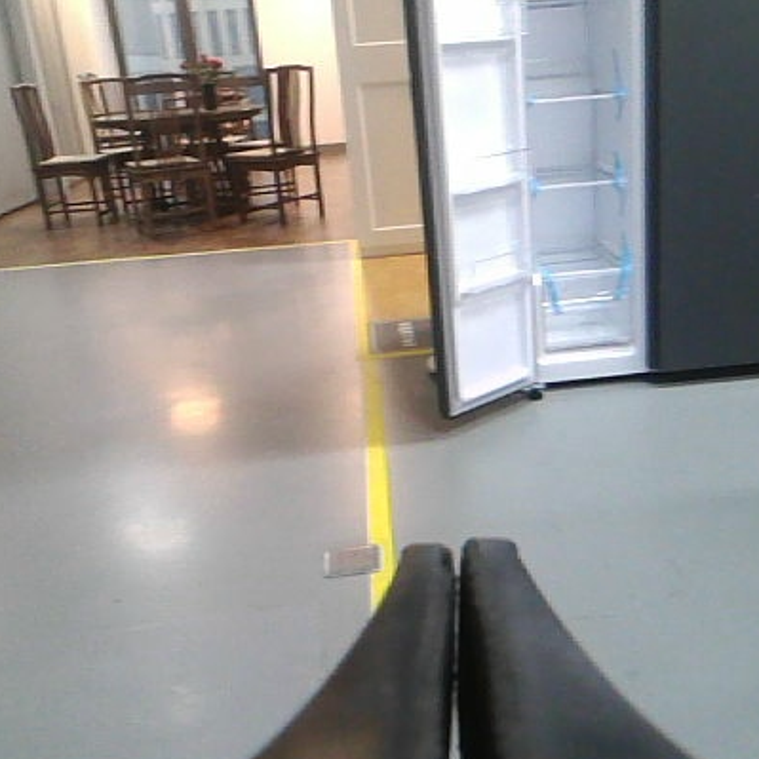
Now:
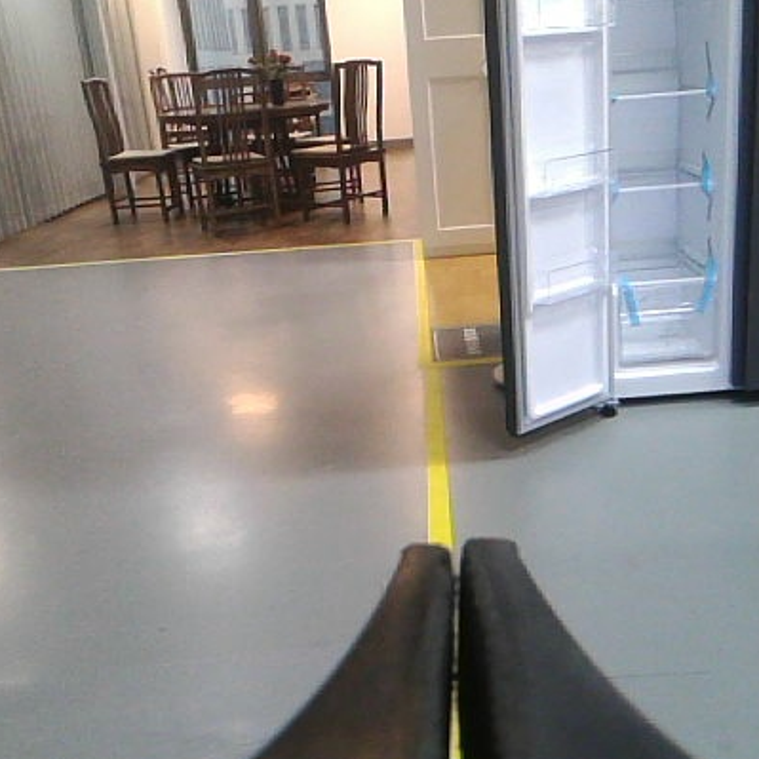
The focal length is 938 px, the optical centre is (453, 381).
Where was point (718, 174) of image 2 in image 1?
[628, 171]
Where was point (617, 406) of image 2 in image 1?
[542, 389]
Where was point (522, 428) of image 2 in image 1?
[453, 411]
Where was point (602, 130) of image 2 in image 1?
[519, 131]
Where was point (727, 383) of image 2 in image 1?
[644, 366]
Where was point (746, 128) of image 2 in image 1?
[653, 128]
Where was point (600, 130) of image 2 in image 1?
[517, 131]
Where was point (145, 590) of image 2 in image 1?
[96, 568]
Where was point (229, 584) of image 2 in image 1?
[176, 560]
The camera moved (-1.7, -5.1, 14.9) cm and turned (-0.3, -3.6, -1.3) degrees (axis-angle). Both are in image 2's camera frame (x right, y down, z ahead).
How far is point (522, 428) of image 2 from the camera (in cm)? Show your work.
Same point in image 1: (453, 411)
Lens distortion: small
Without the rotation = (453, 411) rotated by (0.3, 3.6, 1.3) degrees = (511, 407)
Disparity in y = 407 - 428 = -21 px
Pixels from centre = 407 - 381 = 26 px
Depth = (focal length · move down - pixels from centre · move ahead) / disparity = (938 · (-5.1) - 26 · 14.9) / (-21) = (-4783.8 - 387.4) / (-21) = -5171.2 / (-21) = 246.2 cm
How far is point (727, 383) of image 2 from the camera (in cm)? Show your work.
Same point in image 1: (644, 366)
Lens distortion: small
Without the rotation = (644, 366) rotated by (0.3, 3.6, 1.3) degrees = (707, 366)
Disparity in x = 707 - 727 = -20 px
Pixels from centre = 707 - 453 = 254 px
Depth = (focal length · move right - pixels from centre · move ahead) / disparity = (938 · (-1.7) - 254 · 14.9) / (-20) = (-1594.6 - 3784.6) / (-20) = -5379.2 / (-20) = 269.0 cm
